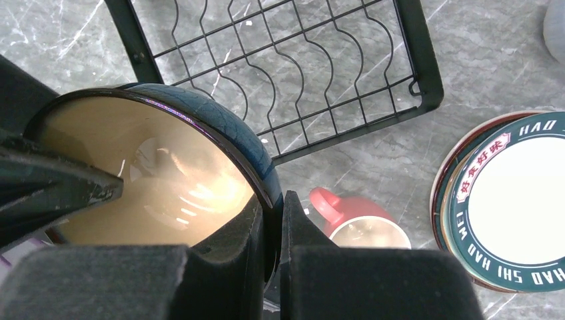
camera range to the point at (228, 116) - 12 centimeters
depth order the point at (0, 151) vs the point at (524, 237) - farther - the point at (524, 237)
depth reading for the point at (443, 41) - 34 centimeters
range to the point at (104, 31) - 36 centimeters
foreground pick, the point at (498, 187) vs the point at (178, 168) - the point at (178, 168)
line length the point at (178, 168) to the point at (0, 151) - 8 centimeters
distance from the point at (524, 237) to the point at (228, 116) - 38 centimeters
